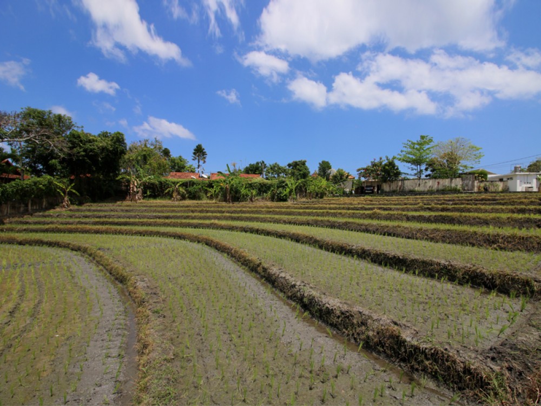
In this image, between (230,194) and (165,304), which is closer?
(165,304)

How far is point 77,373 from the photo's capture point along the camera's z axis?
11.0ft

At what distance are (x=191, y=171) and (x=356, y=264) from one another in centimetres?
4784

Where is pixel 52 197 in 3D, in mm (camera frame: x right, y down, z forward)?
(-16217, -442, 21016)

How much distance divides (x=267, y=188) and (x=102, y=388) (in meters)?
23.5

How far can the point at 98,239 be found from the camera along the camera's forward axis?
1205 cm

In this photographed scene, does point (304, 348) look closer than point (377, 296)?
Yes

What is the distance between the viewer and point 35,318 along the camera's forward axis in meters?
4.74

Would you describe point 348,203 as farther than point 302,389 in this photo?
Yes

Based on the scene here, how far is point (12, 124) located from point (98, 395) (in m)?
16.5

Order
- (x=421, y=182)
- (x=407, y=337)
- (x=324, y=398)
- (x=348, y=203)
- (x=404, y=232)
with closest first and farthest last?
(x=324, y=398) → (x=407, y=337) → (x=404, y=232) → (x=348, y=203) → (x=421, y=182)

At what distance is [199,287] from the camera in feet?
19.9

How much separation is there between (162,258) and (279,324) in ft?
17.6

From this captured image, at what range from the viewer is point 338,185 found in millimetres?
38156

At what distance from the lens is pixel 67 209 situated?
20.4 meters

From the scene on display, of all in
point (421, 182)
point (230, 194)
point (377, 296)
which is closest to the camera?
point (377, 296)

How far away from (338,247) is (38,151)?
2470 centimetres

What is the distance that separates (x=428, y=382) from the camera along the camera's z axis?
10.3 ft

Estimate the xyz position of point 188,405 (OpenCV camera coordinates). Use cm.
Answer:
(-80, 198, 277)

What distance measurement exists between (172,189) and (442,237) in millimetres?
23526

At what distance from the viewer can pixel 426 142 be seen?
1452 inches

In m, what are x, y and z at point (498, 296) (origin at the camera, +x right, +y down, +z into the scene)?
(3.99, 1.64, 4.95)

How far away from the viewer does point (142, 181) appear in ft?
84.8
